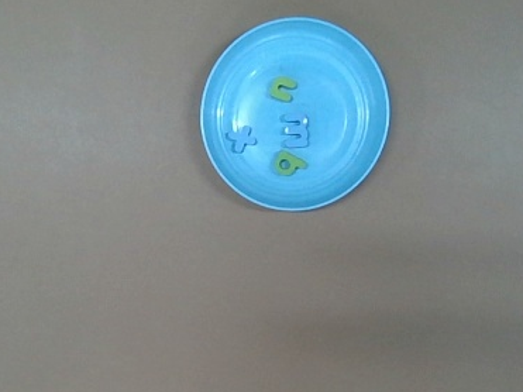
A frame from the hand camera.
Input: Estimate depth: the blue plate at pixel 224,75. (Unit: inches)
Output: 23.0
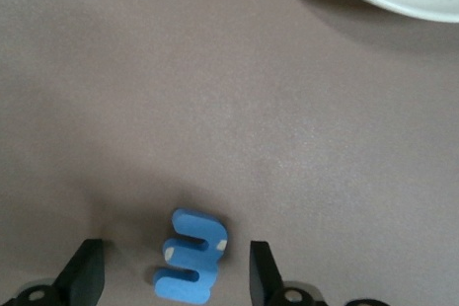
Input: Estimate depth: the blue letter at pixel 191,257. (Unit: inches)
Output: 6.1
